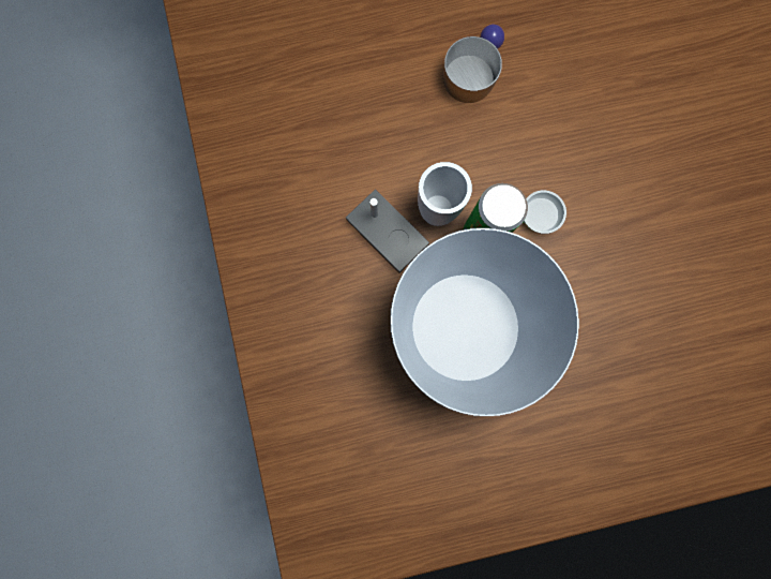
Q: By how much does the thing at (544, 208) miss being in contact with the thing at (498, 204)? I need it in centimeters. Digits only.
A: 2.6
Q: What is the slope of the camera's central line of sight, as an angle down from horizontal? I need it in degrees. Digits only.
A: 83
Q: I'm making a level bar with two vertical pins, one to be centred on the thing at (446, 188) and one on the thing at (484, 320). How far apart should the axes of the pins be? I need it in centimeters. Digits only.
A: 15.8
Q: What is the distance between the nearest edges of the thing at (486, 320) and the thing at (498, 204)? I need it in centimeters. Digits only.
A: 0.6
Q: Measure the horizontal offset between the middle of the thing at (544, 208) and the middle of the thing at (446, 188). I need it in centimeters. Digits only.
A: 13.6
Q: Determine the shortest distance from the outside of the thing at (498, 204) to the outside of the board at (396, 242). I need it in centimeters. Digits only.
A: 4.6
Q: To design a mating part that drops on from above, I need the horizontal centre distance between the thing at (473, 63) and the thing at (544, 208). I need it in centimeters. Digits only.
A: 20.9
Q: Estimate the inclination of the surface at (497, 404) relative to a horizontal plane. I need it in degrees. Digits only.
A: 79
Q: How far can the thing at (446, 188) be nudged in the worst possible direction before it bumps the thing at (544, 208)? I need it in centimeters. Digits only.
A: 8.1
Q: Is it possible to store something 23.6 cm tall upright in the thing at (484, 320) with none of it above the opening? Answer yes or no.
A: no
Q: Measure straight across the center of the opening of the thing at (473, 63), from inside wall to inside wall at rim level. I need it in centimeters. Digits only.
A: 7.1
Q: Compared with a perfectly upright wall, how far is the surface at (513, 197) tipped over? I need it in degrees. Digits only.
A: 90
